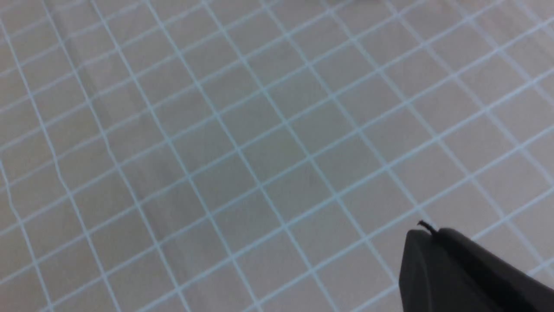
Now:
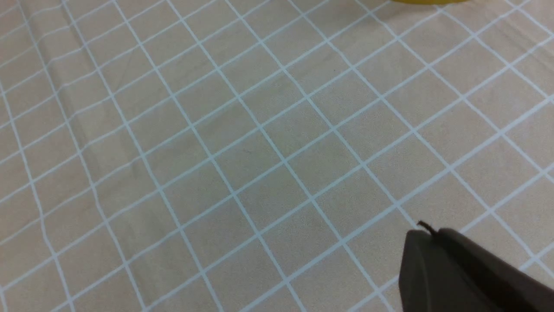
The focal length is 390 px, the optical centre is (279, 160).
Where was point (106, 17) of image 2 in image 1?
out of view
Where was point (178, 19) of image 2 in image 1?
out of view
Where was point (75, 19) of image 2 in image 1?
out of view
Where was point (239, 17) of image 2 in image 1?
out of view
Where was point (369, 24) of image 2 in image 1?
out of view
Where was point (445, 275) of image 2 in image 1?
on the gripper
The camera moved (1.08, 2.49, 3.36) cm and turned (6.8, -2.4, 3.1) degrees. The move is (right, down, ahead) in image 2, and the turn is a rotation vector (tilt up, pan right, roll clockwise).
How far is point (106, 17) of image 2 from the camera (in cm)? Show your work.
Same point in image 1: out of view, so can't triangulate
Depth ≈ 41.6 cm
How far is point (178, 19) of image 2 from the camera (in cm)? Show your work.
Same point in image 1: out of view, so can't triangulate
Depth ≈ 39.7 cm
